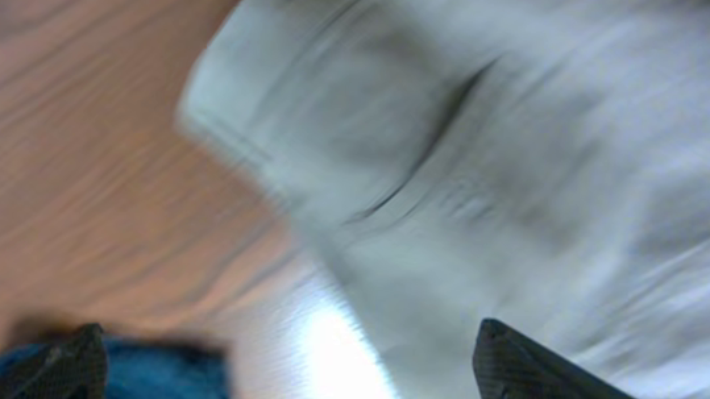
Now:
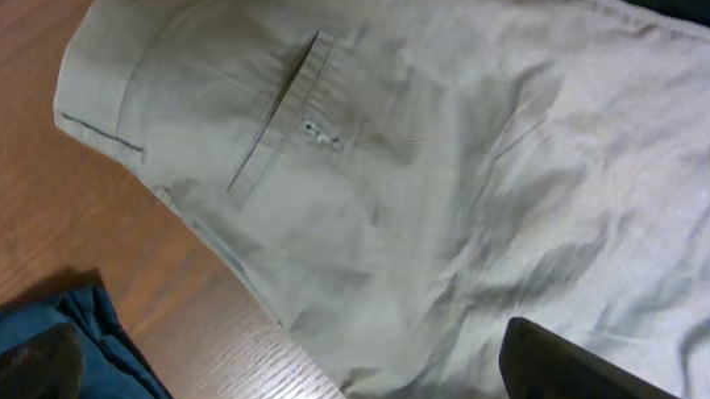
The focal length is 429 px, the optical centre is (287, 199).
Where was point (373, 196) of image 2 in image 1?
[509, 275]
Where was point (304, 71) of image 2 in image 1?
[469, 117]
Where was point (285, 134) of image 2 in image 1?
[431, 188]
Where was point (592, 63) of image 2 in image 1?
out of view
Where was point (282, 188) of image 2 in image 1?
[409, 241]
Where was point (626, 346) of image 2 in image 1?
out of view
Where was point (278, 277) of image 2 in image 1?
[377, 311]
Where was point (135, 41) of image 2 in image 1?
[286, 51]
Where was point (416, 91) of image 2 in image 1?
[600, 164]
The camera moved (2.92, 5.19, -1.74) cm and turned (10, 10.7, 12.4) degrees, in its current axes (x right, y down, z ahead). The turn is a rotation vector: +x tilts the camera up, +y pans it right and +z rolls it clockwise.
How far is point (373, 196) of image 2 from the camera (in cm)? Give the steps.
Match in image 1: (509, 275)
Lens distortion: small
With the camera's turn undone = (509, 275) rotated by (-10, -10.7, -12.4) degrees = (440, 306)
Disparity in y = 306 - 196 = 110 px
Pixels from centre = 306 - 199 = 107 px
Depth = (focal length * move down - pixels from centre * move ahead) / disparity = (429 * 5.19 - 107 * (-1.74)) / 110 = (2226.51 - (-186.18)) / 110 = 2412.69 / 110 = 21.9 cm
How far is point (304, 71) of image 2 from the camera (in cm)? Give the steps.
Match in image 1: (469, 117)
Lens distortion: small
With the camera's turn undone = (469, 117) rotated by (-10, -10.7, -12.4) degrees = (366, 169)
Disparity in y = 169 - 71 = 98 px
Pixels from centre = 169 - 199 = -30 px
Depth = (focal length * move down - pixels from centre * move ahead) / disparity = (429 * 5.19 - (-30) * (-1.74)) / 98 = (2226.51 - 52.2) / 98 = 2174.31 / 98 = 22.2 cm
